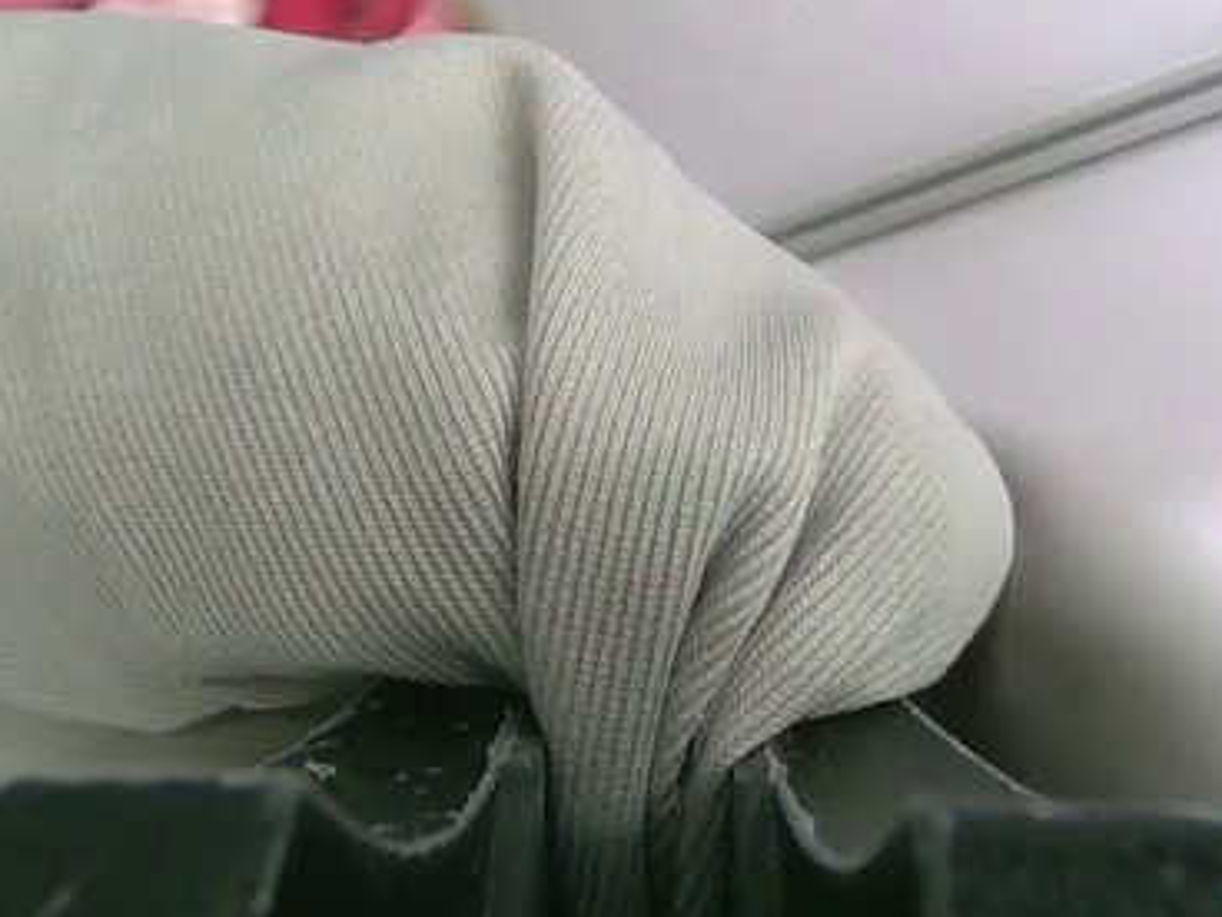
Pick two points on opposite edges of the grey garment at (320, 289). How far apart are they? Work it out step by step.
Actual size: about 6.4 cm
Edge pixels: (114, 727), (438, 42)
Size in pixels = sqrt((438 - 114)^2 + (727 - 42)^2) = 758 px
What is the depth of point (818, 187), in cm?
85.2
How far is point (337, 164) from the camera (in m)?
0.10
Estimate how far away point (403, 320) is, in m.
0.09
